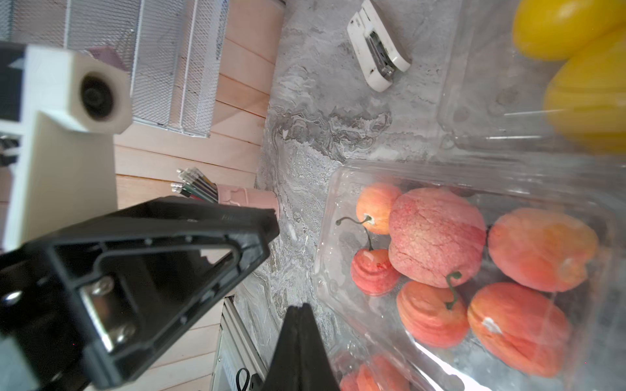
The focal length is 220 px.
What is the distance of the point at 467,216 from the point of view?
5.56 inches

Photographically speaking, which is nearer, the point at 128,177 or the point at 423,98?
the point at 423,98

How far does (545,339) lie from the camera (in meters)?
0.115

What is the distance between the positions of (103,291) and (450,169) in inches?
9.37

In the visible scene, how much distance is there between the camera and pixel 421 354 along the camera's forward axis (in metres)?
0.196

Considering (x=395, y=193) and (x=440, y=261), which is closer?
(x=440, y=261)

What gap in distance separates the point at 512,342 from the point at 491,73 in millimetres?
179

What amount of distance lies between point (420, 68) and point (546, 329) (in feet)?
0.706

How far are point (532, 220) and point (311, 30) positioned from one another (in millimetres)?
414

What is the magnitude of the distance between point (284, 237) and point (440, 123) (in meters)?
0.289

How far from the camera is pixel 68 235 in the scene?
75 mm

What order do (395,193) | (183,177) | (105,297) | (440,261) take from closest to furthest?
1. (105,297)
2. (440,261)
3. (395,193)
4. (183,177)

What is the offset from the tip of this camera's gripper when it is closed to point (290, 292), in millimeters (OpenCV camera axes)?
(-17, 105, 270)

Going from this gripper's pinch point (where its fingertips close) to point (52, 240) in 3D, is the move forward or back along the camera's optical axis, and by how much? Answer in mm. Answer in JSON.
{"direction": "back", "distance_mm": 21}

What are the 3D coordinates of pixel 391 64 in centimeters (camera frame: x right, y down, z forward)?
(10.0, -13.1, 23.9)

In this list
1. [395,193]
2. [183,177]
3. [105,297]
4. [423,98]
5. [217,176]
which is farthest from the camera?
[217,176]

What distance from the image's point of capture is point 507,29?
0.557 ft

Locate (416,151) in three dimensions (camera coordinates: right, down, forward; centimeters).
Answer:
(11.6, -3.9, 21.8)

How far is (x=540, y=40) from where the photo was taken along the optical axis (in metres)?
0.117

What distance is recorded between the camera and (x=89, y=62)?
0.097m

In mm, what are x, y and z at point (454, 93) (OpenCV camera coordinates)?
(138, -83, 195)

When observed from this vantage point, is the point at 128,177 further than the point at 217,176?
No

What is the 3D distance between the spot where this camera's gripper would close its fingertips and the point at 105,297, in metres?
0.076

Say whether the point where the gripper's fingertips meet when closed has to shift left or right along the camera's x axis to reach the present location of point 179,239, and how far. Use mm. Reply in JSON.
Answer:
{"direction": "left", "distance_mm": 53}

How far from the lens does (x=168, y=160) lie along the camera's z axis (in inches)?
18.68

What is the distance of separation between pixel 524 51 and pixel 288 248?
342 millimetres

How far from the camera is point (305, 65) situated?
402 millimetres
